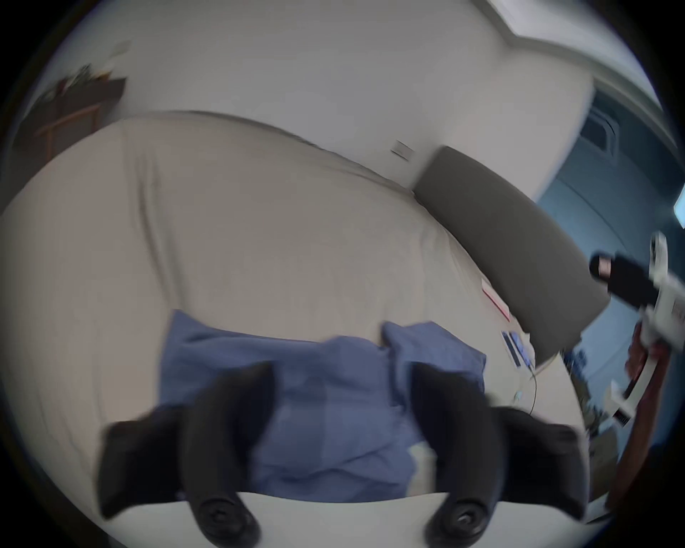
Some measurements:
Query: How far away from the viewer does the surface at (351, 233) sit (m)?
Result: I'd estimate 0.465 m.
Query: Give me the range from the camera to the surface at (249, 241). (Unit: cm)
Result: It's about 28.5 cm away.
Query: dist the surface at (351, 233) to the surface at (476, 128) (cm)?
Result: It's about 148.9 cm.
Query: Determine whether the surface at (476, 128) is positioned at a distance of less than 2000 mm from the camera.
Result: yes
